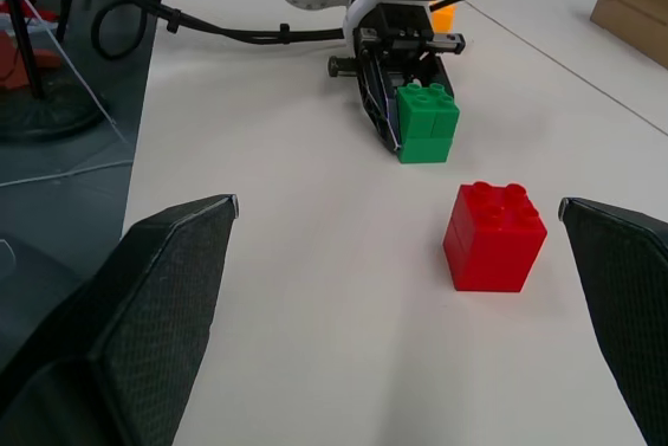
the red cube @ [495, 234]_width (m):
0.046
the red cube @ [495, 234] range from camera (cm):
18.8
